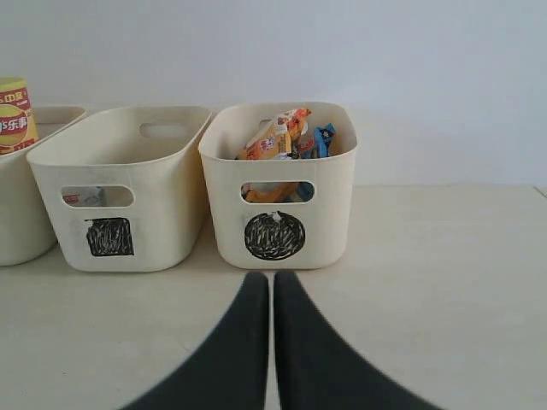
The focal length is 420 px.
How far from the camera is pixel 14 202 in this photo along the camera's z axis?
0.482 meters

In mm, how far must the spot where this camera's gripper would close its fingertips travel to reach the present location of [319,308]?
328

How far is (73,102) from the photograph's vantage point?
0.660 meters

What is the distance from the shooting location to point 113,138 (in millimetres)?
628

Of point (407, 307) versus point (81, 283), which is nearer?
point (407, 307)

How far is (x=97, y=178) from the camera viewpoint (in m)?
0.435

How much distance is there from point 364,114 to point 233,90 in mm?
199

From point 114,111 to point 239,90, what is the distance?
0.189m

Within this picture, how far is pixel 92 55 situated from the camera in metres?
0.625

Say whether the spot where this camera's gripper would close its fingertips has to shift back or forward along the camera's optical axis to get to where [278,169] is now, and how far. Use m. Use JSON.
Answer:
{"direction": "forward", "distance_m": 0.302}

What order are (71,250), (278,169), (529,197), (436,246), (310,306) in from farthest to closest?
(529,197), (436,246), (71,250), (278,169), (310,306)

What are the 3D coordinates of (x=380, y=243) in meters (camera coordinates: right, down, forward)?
(0.137, 0.071, 0.533)

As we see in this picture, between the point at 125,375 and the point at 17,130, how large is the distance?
1.065ft

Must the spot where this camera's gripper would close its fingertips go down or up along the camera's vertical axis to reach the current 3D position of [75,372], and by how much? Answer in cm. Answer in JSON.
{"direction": "down", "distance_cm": 13.0}

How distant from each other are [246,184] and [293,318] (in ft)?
1.292

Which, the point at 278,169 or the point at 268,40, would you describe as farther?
the point at 268,40

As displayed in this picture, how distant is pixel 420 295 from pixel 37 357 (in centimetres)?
37.6

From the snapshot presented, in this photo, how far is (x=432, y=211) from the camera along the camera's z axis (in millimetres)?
601

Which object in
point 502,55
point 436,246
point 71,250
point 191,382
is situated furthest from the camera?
point 502,55

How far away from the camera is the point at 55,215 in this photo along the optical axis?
0.465m

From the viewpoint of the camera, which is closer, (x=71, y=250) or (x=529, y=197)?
(x=71, y=250)

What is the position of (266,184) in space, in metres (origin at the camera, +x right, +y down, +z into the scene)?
(-0.007, -0.005, 0.497)

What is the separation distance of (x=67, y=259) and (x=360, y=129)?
1.432 ft

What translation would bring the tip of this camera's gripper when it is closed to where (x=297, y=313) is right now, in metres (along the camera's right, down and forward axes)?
(0.006, -0.005, -0.029)

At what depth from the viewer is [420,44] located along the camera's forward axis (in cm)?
58.3

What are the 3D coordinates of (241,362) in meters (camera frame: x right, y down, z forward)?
(-0.005, 0.030, 0.072)

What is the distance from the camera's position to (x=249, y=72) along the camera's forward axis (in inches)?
24.32
